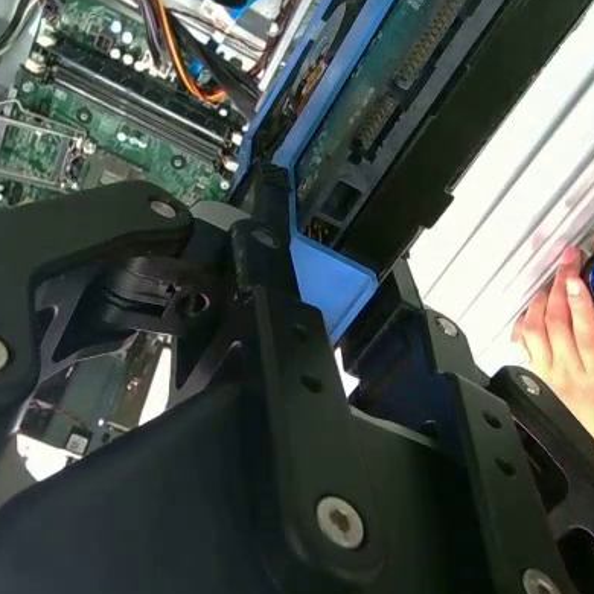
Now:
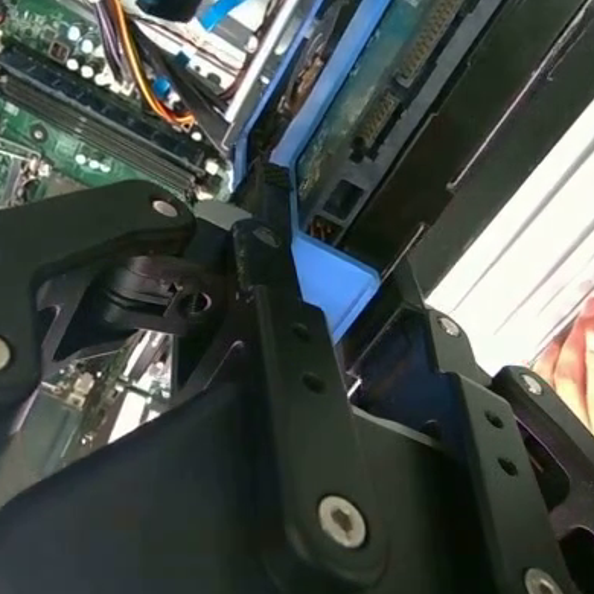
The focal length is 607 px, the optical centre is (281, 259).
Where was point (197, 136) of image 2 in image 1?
[223, 112]
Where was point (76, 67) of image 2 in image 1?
[119, 56]
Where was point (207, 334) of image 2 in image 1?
on the gripper
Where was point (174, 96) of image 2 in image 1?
[205, 77]
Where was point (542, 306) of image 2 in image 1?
[529, 257]
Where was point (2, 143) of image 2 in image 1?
[52, 125]
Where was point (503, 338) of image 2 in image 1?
[495, 288]
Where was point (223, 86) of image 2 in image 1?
[244, 68]
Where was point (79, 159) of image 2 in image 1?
[121, 136]
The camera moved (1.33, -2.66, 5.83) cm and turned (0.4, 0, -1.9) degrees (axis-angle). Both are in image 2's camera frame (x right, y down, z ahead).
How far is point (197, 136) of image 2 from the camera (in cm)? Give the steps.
Match in image 1: (223, 112)
Lens distortion: small
With the camera's turn undone = (223, 112) rotated by (-0.4, 0, 1.9) degrees = (228, 115)
Parallax in x = 228 − 197 = 31 px
Pixels from centre = 228 − 281 = -53 px
Depth = (focal length × move right − pixels from centre × move ahead) ÷ parallax = (607 × 1.33 − (-53) × 5.83) ÷ 31 = (807.31 − (-308.99)) ÷ 31 = 1116.3 ÷ 31 = 36.0 cm
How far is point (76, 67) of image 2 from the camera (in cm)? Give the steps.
Match in image 1: (119, 56)
Lens distortion: small
With the camera's turn undone = (119, 56) rotated by (-0.4, 0, 1.9) degrees = (126, 55)
Parallax in x = 126 − 76 = 50 px
Pixels from centre = 126 − 281 = -155 px
Depth = (focal length × move right − pixels from centre × move ahead) ÷ parallax = (607 × 1.33 − (-155) × 5.83) ÷ 50 = (807.31 − (-903.65)) ÷ 50 = 1710.96 ÷ 50 = 34.2 cm
